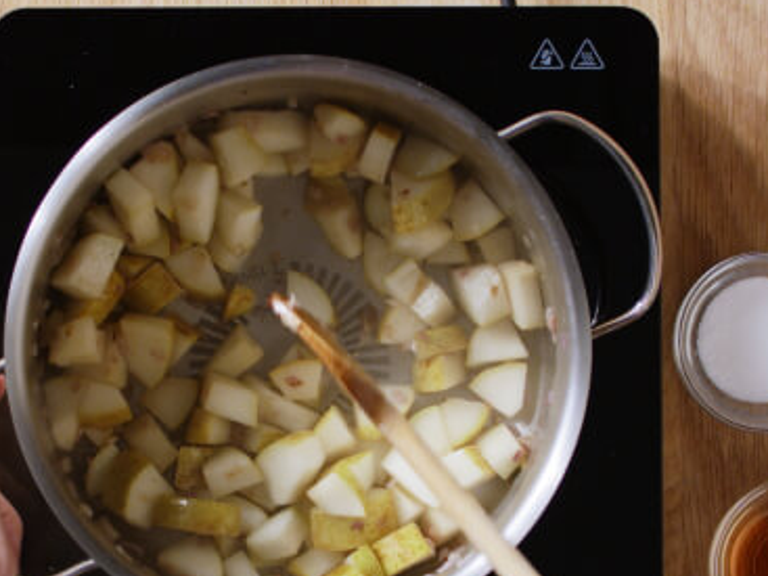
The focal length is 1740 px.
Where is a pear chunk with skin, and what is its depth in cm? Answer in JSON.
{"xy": [335, 214], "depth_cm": 74.7}
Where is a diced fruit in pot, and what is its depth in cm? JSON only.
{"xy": [86, 267], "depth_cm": 71.0}
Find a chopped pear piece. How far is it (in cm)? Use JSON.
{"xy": [270, 128], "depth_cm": 72.7}
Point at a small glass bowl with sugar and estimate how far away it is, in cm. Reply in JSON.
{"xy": [764, 342], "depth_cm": 75.8}
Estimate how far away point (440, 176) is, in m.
0.73
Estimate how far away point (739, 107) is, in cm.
78.5
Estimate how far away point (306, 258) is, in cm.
76.0
